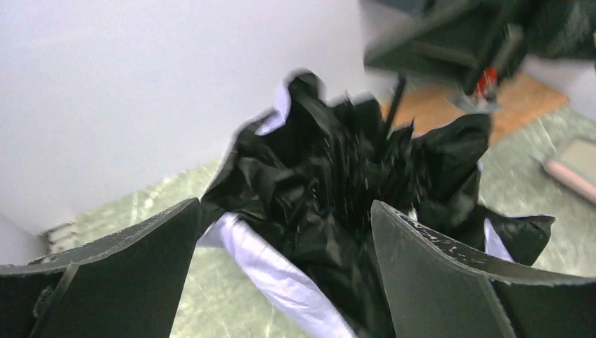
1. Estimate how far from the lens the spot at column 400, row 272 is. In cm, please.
Looks like 10.7 centimeters.
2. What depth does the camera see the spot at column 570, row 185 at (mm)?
That's 579 millimeters.
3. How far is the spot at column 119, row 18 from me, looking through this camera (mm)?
Roughly 415 millimeters.
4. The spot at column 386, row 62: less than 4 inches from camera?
nope
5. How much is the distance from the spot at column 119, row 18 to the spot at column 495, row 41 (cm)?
Best guess: 45.2 centimeters.
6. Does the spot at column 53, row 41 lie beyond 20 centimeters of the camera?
yep
